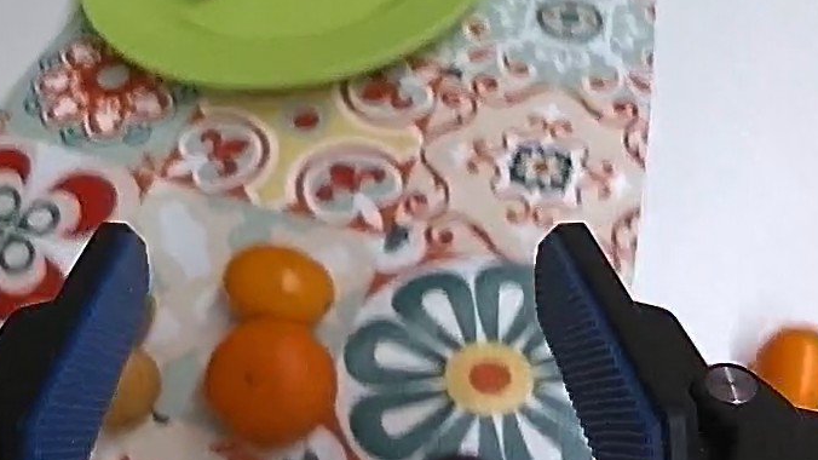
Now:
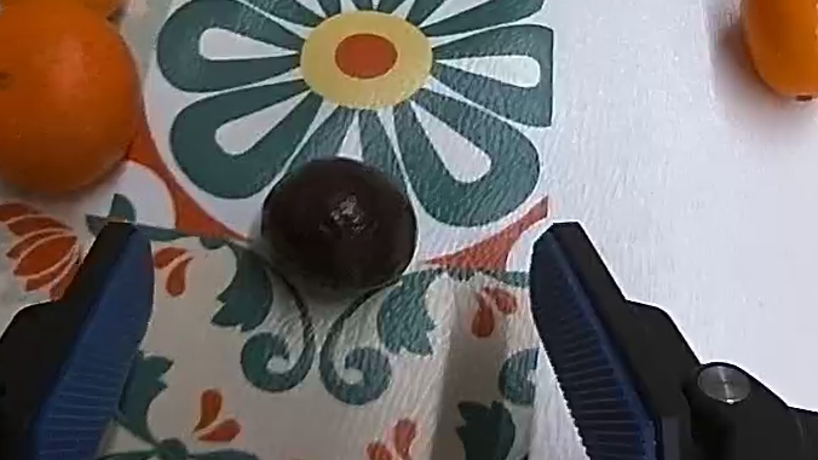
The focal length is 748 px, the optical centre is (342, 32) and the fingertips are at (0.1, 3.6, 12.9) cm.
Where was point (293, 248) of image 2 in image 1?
out of view
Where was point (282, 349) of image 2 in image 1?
out of view
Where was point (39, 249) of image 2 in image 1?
out of view
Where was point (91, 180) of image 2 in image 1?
[296, 442]
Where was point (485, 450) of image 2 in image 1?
out of view
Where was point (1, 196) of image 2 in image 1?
[220, 436]
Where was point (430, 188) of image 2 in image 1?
out of view
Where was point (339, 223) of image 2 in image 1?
out of view
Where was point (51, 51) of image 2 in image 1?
[281, 360]
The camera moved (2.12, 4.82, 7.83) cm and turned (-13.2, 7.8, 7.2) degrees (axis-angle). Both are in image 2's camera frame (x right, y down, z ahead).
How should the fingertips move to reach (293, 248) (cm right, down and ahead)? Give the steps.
In image 1: out of view, so can't triangulate
Depth by eye ≈ 13.1 cm
Right of the camera = (x − centre x) × depth / focal length = (293 − 342) × 13.1 / 748 = -0.9 cm
Down from the camera = (y − centre y) × depth / focal length = (248 − 32) × 13.1 / 748 = 3.8 cm
From the fingertips = (right, down, depth) − fingertips = (-0.9, 3.8, 13.1) − (0.1, 3.6, 12.9) = (-1.0, 0.2, 0.2) cm
Would closing now pinch that exact spot? yes
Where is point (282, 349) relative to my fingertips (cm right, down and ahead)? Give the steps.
In image 1: out of view, so can't triangulate
Depth by eye ≈ 13.4 cm
Right of the camera ≈ -1.1 cm
Down from the camera ≈ 6.1 cm
From the fingertips = (right, down, depth) − fingertips = (-1.1, 6.1, 13.4) − (0.1, 3.6, 12.9) = (-1.2, 2.5, 0.5) cm
Would closing now pinch that exact spot? no
